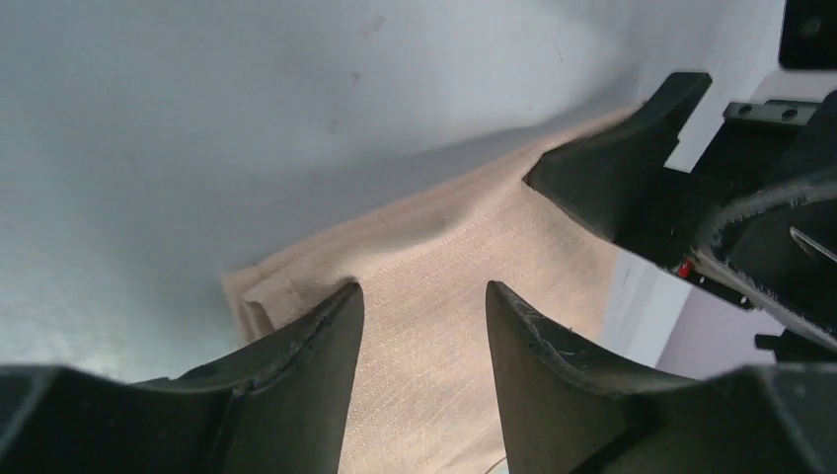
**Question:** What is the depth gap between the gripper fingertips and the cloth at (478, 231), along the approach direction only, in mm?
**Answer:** About 42mm

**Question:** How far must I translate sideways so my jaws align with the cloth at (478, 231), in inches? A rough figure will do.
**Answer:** 1in to the right

